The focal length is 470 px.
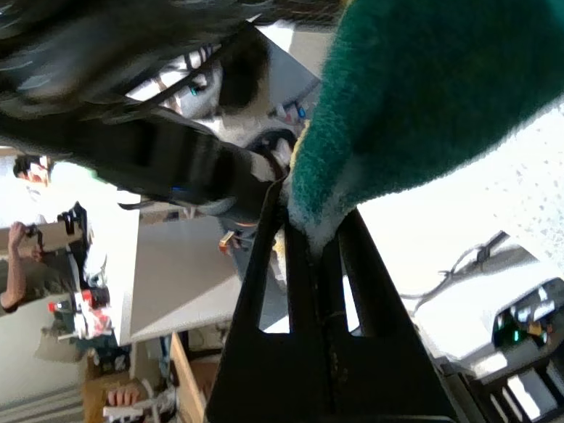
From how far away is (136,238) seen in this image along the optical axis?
4.656 ft

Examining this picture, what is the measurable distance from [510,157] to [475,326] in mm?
868

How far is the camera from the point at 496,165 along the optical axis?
0.313 metres

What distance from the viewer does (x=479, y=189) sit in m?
0.327

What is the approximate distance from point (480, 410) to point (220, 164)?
619mm

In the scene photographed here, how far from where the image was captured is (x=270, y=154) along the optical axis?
0.560m

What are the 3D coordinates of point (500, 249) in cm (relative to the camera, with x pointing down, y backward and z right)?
(8.0, -101.3, 46.7)

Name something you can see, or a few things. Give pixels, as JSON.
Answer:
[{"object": "sponge", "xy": [436, 80]}]

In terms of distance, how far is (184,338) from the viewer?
6.160 feet

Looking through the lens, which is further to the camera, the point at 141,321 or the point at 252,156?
the point at 141,321

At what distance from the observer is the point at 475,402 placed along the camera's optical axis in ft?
2.562

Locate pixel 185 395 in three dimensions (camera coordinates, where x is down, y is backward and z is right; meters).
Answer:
(0.675, -1.707, -0.354)

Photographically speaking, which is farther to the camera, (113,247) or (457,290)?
(113,247)

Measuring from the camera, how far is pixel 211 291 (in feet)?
5.994

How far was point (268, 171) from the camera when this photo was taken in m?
0.537

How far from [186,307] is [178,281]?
0.115 m

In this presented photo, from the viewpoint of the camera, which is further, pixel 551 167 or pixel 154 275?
pixel 154 275

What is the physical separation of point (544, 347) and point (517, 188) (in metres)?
0.749
